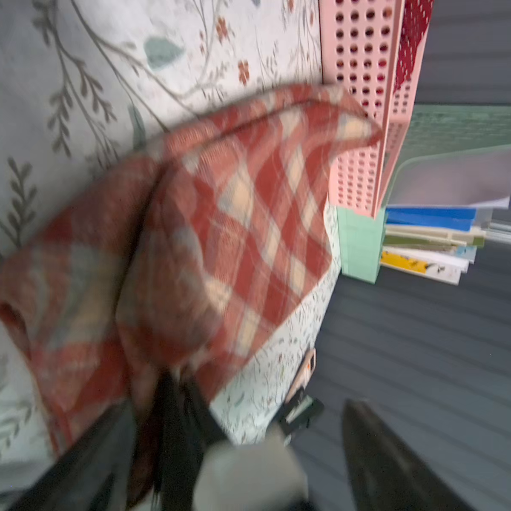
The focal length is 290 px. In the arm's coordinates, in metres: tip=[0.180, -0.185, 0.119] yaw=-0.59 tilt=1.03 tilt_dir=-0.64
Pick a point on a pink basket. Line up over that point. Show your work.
Pink basket: at (365, 88)
Where the gripper would land: (75, 319)
Offset right in the picture ~ 0.363 m
Offset up in the picture ~ 0.084 m
Picture right, in the arm's axes = (cos(yaw), sin(yaw)) = (cos(-0.59), sin(-0.59)) = (0.831, -0.556)
Picture up, in the arm's axes = (-sin(yaw), cos(yaw)) = (0.556, 0.831)
Move = offset right * picture right + offset up * picture up = 0.363 * (0.831, -0.556) + 0.084 * (0.556, 0.831) = (0.348, -0.132) m
New position = tip + move = (0.180, -0.185) + (0.348, -0.132) = (0.528, -0.317) m
Length of the move = sqrt(0.348**2 + (-0.132)**2) = 0.372 m
Lined up before the move (within 0.02 m)? 0.372 >= 0.02, so no
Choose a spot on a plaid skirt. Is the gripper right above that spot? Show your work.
Plaid skirt: at (245, 229)
Where the gripper would land: (75, 319)
Offset right in the picture ~ 0.162 m
Offset up in the picture ~ -0.020 m, after correcting for the viewing angle (in raw pixels, the point is above the landing spot)
Picture right, in the arm's axes = (cos(yaw), sin(yaw)) = (cos(-0.59), sin(-0.59)) = (0.831, -0.556)
Picture up, in the arm's axes = (-sin(yaw), cos(yaw)) = (0.556, 0.831)
Move = offset right * picture right + offset up * picture up = 0.162 * (0.831, -0.556) + (-0.020) * (0.556, 0.831) = (0.124, -0.107) m
New position = tip + move = (0.180, -0.185) + (0.124, -0.107) = (0.304, -0.292) m
Length of the move = sqrt(0.124**2 + (-0.107)**2) = 0.164 m
Lined up (within 0.02 m)? 0.164 >= 0.02, so no
